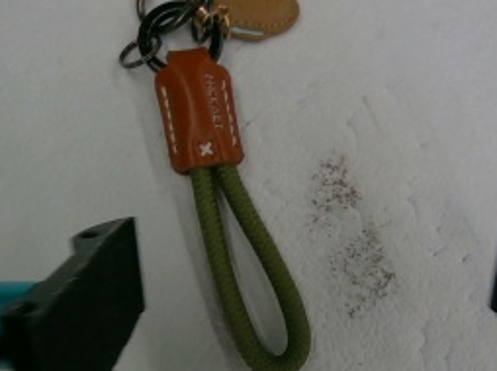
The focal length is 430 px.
- longest side of the orange leather wrap at (192, 82): 37 mm.
- estimated width of the orange leather wrap at (192, 82): 22 mm.
- viewer distance to the orange leather wrap at (192, 82): 130 mm.
